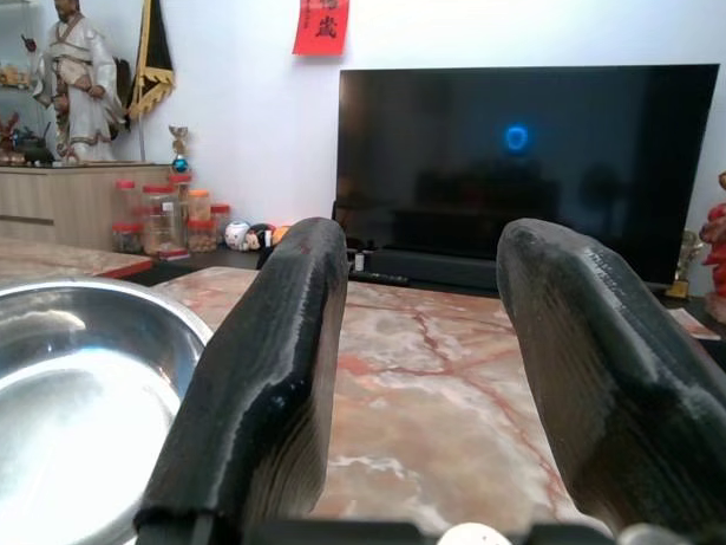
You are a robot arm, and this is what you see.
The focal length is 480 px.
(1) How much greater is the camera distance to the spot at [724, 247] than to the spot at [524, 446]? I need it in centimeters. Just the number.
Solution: 81.1
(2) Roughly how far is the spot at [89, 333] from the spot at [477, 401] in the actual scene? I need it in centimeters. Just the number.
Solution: 35.0
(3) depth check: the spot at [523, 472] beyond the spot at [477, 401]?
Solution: Nope.
